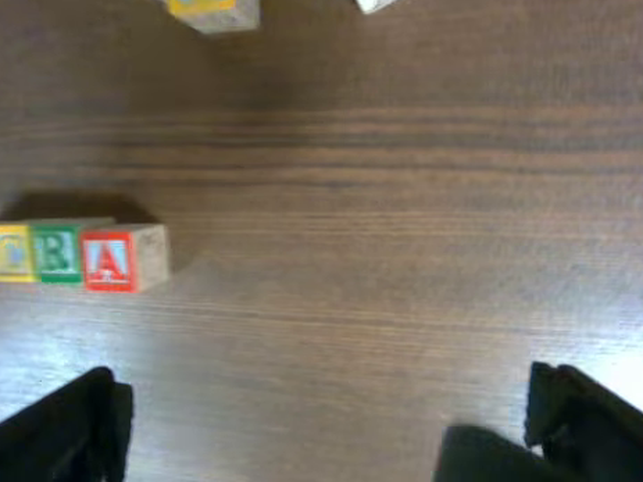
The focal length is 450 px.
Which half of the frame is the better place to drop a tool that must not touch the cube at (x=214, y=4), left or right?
Right
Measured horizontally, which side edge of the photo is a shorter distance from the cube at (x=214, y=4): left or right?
Left
